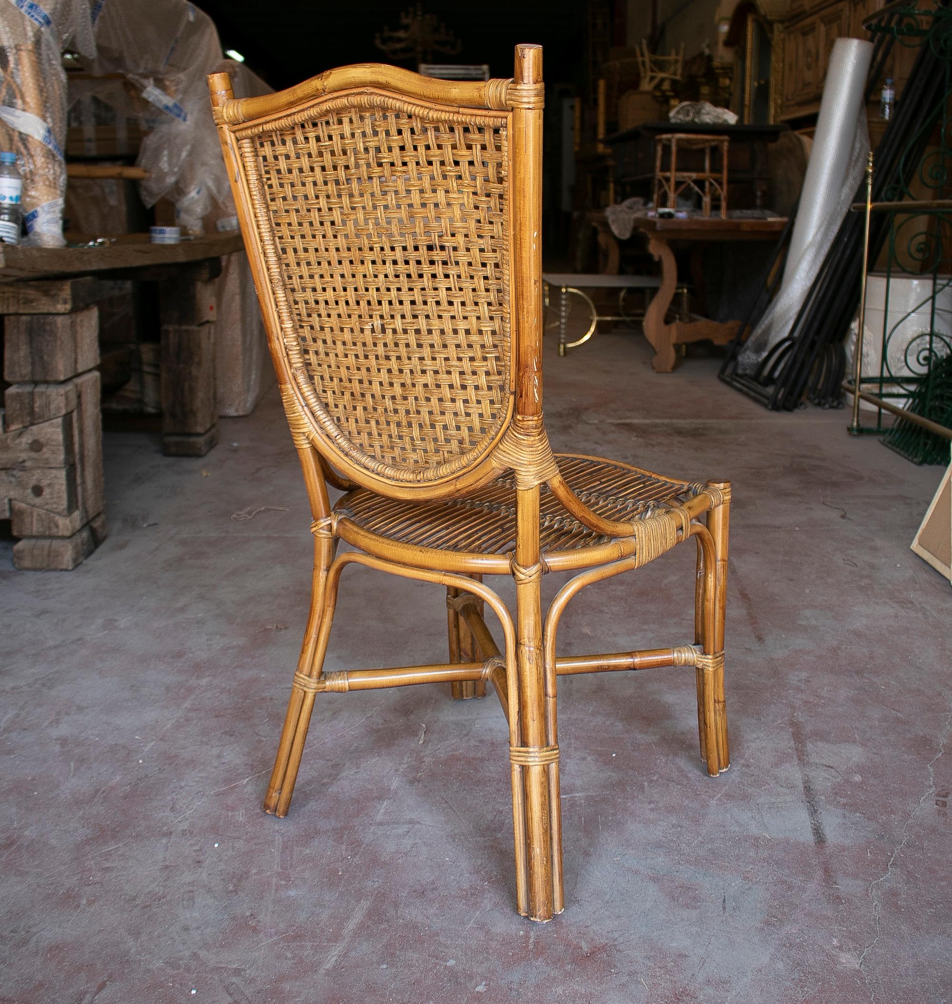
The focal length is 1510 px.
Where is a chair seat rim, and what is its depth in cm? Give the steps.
Pixel: (505, 558)
Edge pixels: (348, 543), (709, 507)
Span in pixels = √((709 − 348)² + (543 − 507)²) = 363 px
Real span ≈ 43.1 cm
Depth = focal length × real span / span in pixels = 1510 × 43.1 / 363 = 179.3 cm
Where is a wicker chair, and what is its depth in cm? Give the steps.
Pixel: (443, 406)
Edge pixels: (335, 69), (558, 907)
Span in pixels = √((558 − 335)² + (907 − 69)²) = 867 px
Real span ≈ 100.1 cm
Depth = focal length × real span / span in pixels = 1510 × 100.1 / 867 = 174.3 cm
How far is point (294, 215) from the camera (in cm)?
173.7
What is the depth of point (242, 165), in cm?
175.3
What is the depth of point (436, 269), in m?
1.664
